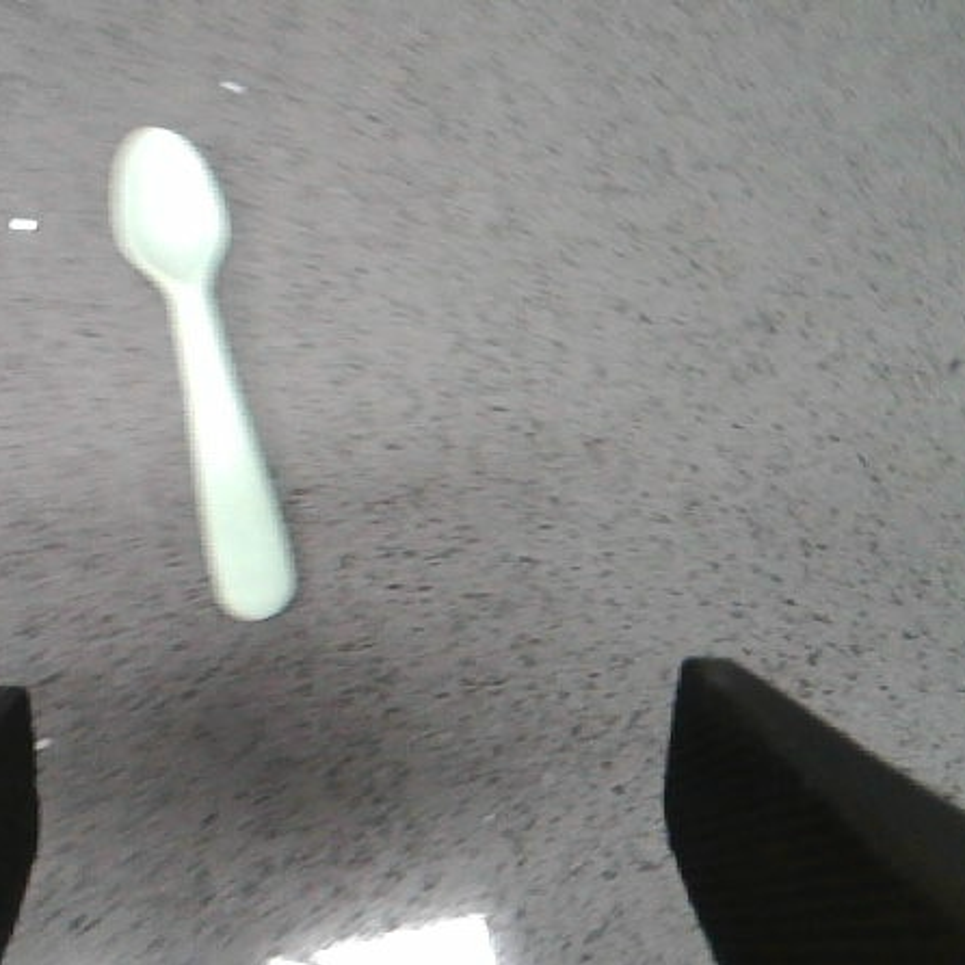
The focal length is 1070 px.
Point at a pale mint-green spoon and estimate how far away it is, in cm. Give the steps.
Location: (167, 206)
Opposite edges: (146, 128), (268, 615)
Apparent span = sqrt((268 - 146)^2 + (615 - 128)^2) = 502 px
Real span: about 16.0 cm
Depth = focal length * real span / apparent span = 1070 * 16.0 / 502 = 34.1 cm
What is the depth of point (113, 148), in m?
0.353
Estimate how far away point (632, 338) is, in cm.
35.3
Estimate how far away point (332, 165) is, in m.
0.361
